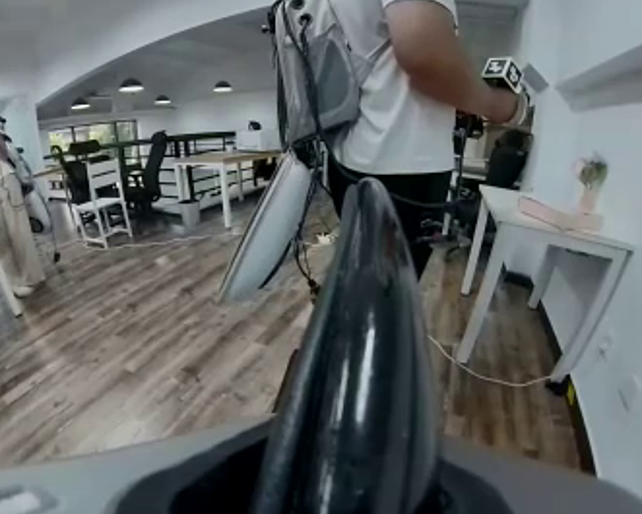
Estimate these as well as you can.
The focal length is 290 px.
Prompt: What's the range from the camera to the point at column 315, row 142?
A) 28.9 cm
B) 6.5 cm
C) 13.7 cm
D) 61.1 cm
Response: D

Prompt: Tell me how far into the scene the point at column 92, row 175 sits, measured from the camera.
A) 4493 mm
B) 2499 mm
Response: B

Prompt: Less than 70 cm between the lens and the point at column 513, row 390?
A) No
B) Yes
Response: A

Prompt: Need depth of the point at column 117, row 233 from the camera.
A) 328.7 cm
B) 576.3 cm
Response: A

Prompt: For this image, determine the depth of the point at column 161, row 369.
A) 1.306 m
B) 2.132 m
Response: A

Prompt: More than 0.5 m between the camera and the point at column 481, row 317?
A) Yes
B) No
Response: A

